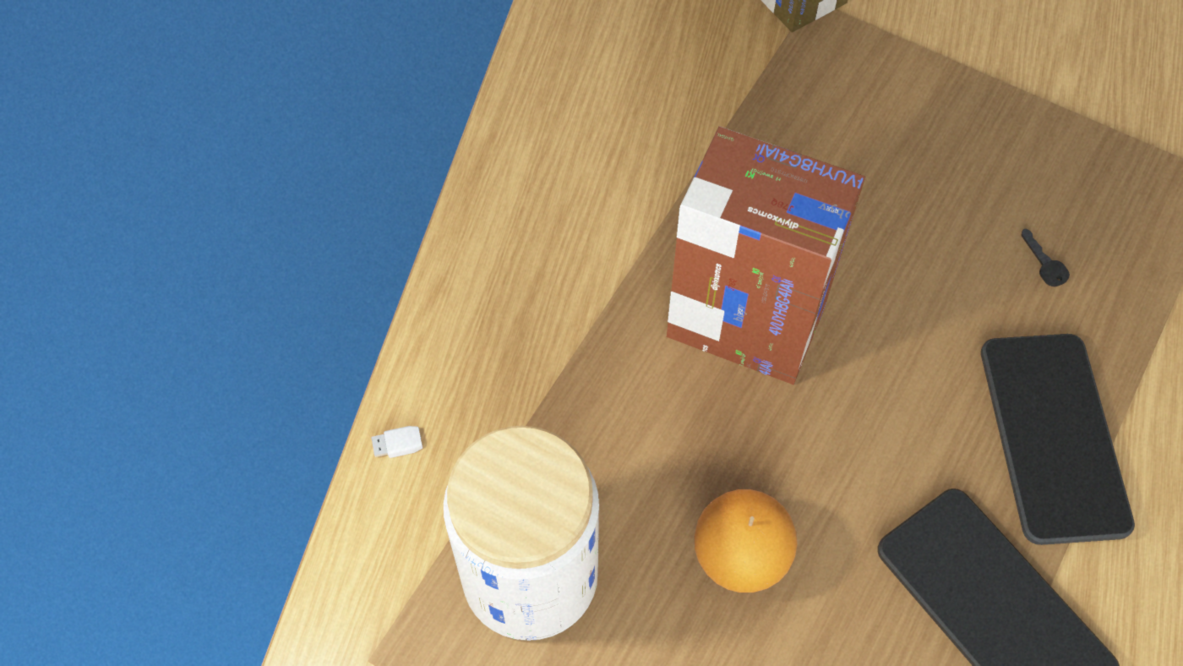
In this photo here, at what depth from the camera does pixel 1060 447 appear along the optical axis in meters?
0.893

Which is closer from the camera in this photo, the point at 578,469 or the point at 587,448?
the point at 578,469

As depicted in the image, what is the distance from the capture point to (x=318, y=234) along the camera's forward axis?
1.882 m

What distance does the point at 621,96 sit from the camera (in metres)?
1.046

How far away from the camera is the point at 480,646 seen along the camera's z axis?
837mm

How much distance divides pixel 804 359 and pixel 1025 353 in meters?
0.153

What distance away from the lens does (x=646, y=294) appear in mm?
959

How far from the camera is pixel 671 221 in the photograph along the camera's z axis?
0.989m

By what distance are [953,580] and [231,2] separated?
5.300 feet

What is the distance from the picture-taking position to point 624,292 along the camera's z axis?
3.149 ft

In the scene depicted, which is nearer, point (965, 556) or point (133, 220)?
point (965, 556)

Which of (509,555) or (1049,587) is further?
(1049,587)

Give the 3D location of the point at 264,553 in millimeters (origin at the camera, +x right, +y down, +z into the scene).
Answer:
(-406, 273, 1659)

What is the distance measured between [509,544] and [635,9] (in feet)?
1.758

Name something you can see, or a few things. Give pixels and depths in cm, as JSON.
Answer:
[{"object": "phone", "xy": [1056, 440], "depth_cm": 89.6}, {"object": "key", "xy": [1049, 265], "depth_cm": 96.6}]

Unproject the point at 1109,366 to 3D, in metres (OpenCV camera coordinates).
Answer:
(0.361, 0.023, 0.932)

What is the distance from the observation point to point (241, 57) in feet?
6.670

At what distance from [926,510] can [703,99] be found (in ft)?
1.209
